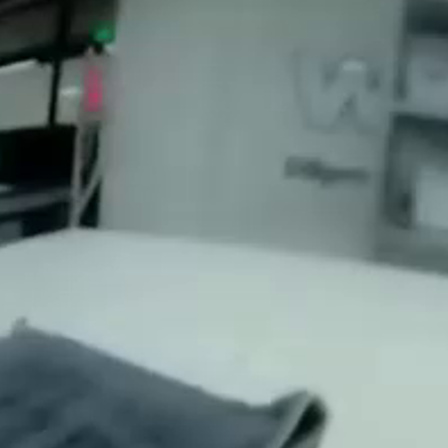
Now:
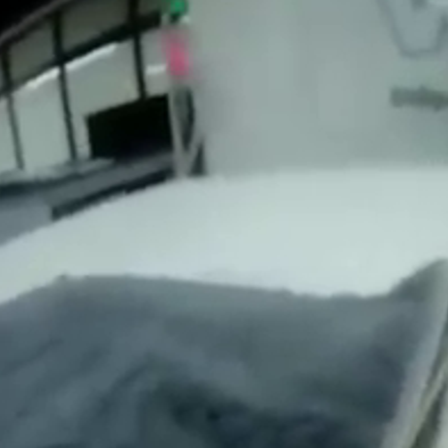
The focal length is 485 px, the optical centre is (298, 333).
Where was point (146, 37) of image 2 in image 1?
[68, 62]
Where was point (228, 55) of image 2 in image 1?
[141, 100]
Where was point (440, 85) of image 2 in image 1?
[333, 160]
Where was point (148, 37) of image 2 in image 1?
[70, 63]
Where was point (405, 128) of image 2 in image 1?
[295, 197]
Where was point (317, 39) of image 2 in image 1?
[227, 99]
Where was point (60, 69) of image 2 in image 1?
out of view
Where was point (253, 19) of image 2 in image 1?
[172, 68]
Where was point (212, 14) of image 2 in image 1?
[135, 56]
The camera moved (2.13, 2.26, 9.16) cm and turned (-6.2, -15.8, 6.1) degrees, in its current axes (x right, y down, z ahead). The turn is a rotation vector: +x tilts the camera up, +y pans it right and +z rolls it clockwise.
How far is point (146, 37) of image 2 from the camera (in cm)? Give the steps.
In image 1: (68, 62)
Lens distortion: too large to triangulate
Depth by eye ≈ 332.7 cm
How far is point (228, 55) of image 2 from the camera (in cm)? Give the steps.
In image 1: (141, 100)
Lens distortion: too large to triangulate
Depth by eye ≈ 246.5 cm
